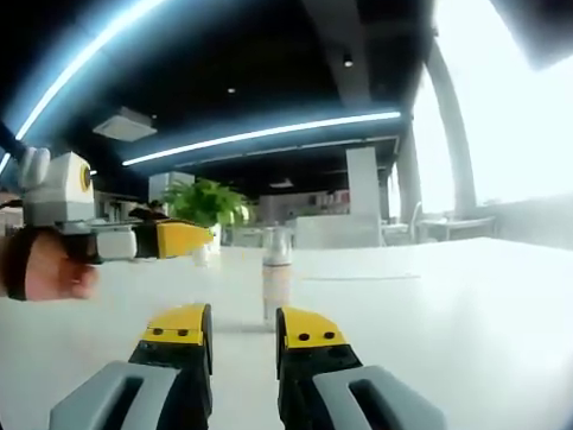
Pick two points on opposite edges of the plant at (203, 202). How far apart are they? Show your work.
Physical size ~ 32.3 cm
Opposite edges: (165, 191), (241, 213)
Apparent size = sqrt((241 - 165)**2 + (213 - 191)**2) = 79 px
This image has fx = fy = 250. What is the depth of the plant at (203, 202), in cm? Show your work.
Distance = focal length * physical size / apparent size = 250 * 32.3 / 79 = 102.2 cm
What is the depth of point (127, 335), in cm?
21.9
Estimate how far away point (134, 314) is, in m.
0.290
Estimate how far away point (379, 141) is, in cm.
469.5
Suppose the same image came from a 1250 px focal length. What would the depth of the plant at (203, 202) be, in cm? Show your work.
Distance = focal length * physical size / apparent size = 1250 * 32.3 / 79 = 511.1 cm
